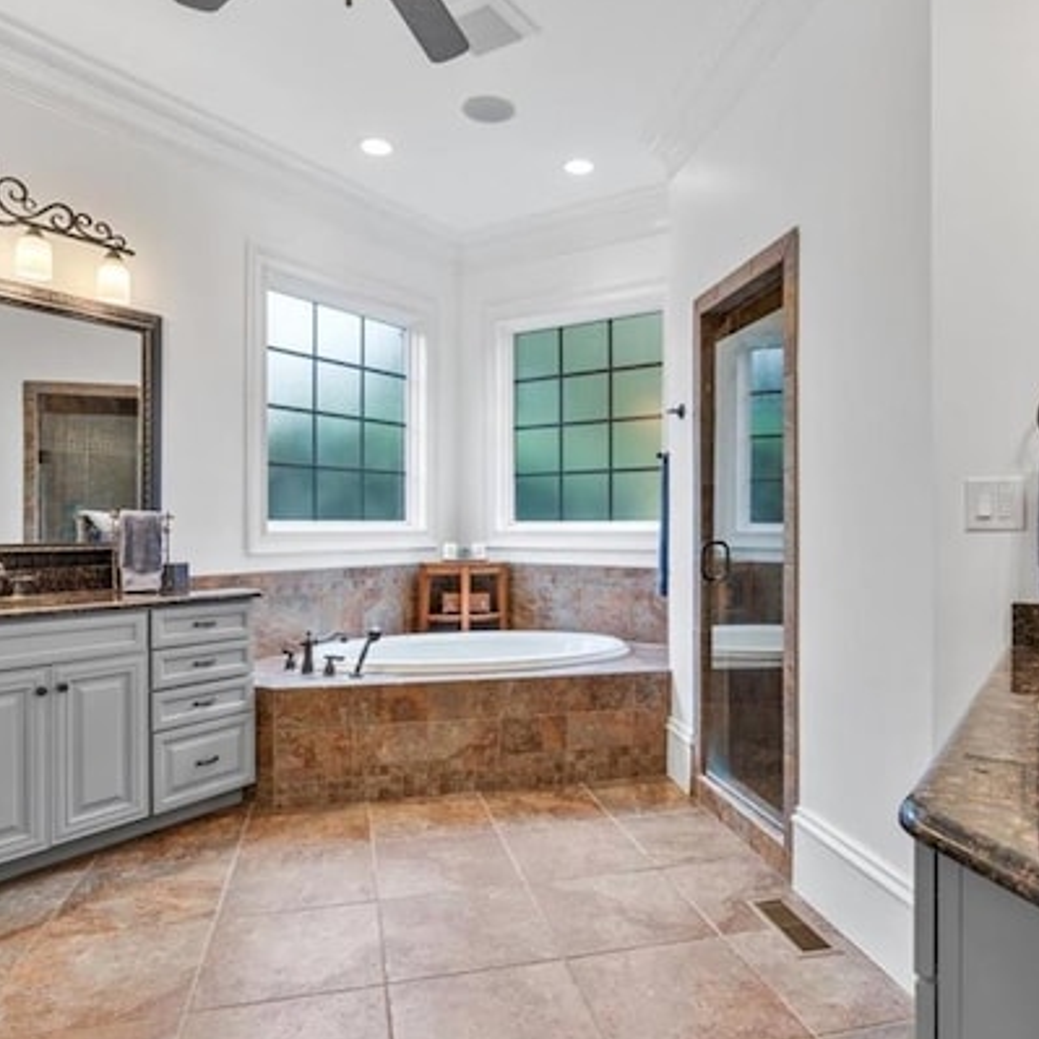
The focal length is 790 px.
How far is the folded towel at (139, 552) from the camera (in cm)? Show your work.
Edges: (142, 510), (141, 592)
Physical size ~ 31.8 cm
Size in the image = sqrt((142 - 141)**2 + (592 - 510)**2) = 82 px
Distance = focal length * physical size / size in the image = 790 * 31.8 / 82 = 306.4 cm
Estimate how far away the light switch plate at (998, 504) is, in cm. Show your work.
Edges: (963, 504), (1026, 504)
Physical size ~ 13.8 cm
Size in the image = 1026 - 963 = 63 px
Distance = focal length * physical size / size in the image = 790 * 13.8 / 63 = 173.0 cm
